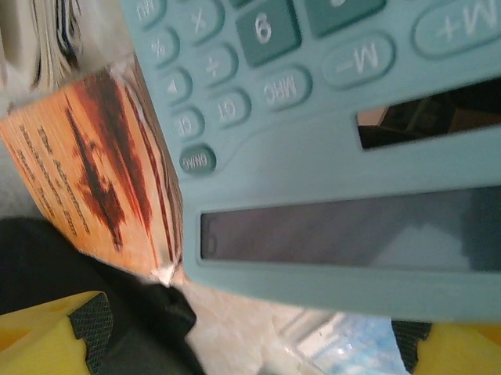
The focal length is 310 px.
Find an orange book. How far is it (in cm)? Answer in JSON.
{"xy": [88, 148], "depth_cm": 16.6}
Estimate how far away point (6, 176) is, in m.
0.323
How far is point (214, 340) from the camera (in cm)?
23.5
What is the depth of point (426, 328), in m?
0.072
